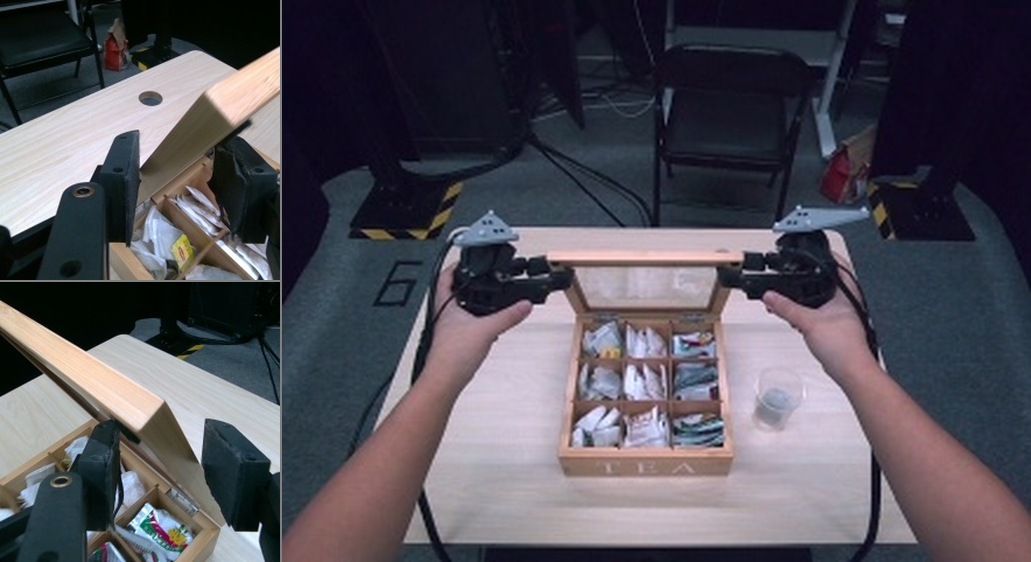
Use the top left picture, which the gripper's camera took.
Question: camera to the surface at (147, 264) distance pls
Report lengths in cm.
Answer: 23.8 cm

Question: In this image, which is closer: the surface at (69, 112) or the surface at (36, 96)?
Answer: the surface at (69, 112)

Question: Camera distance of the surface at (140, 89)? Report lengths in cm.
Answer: 54.6 cm

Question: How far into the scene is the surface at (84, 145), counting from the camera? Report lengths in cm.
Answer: 43.3 cm

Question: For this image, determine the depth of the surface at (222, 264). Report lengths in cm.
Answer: 24.9 cm

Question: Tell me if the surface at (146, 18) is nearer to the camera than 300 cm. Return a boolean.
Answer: true

